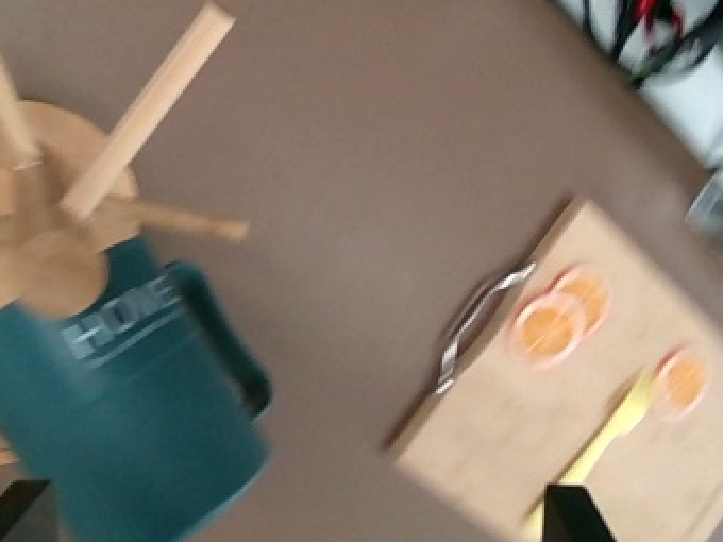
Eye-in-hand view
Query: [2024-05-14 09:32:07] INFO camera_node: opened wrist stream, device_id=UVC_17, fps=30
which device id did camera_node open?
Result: The camera_node opened device UVC_17.
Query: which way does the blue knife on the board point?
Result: there's no blue one, the utensil on the board is yellow
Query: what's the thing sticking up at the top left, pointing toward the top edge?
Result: a wooden utensil handle
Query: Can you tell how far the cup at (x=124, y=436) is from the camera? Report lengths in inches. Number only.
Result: 10.7
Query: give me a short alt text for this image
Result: A tilted, blurry view of a brown surface with kitchen items on it and some cables in a corner.
